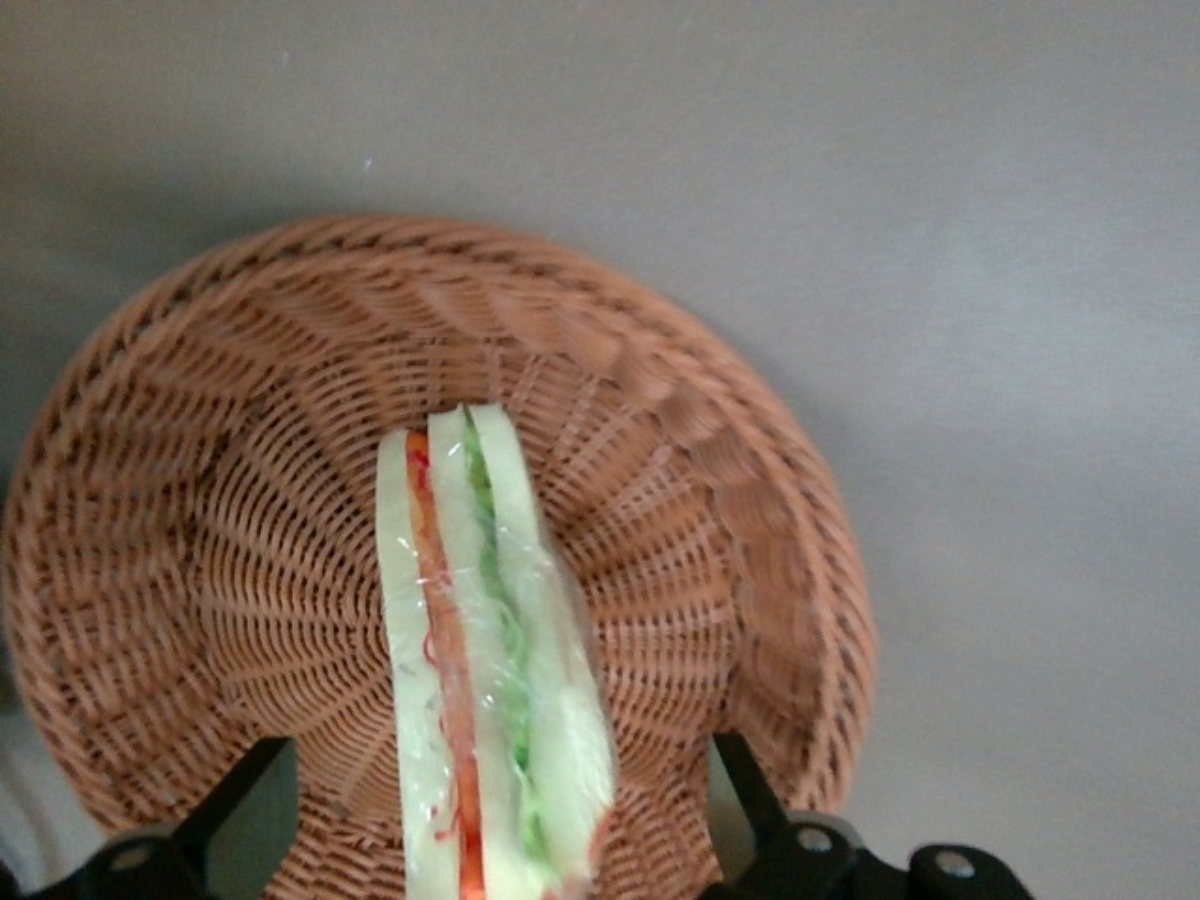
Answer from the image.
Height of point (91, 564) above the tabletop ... 4 cm
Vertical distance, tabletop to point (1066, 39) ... 0 cm
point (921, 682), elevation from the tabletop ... 0 cm
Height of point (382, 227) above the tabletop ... 5 cm
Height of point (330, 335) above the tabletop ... 2 cm
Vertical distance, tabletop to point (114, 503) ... 3 cm
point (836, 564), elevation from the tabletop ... 5 cm
